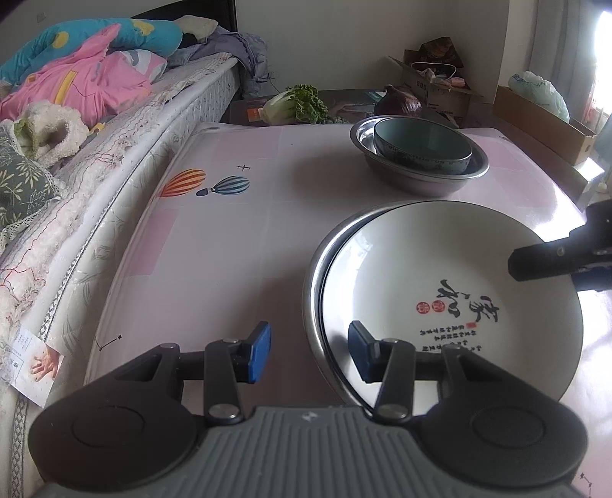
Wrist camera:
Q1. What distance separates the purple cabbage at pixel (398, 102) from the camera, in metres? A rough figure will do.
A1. Close to 0.48m.

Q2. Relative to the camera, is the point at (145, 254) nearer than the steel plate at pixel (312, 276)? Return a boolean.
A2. false

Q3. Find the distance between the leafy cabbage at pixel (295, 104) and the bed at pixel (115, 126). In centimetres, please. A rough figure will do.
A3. Somewhere around 35cm.

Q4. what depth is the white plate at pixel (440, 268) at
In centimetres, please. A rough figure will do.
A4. Close to 19cm.

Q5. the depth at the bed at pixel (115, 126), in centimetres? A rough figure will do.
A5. It's 41cm away.

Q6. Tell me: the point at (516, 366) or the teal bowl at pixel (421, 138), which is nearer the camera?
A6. The point at (516, 366).

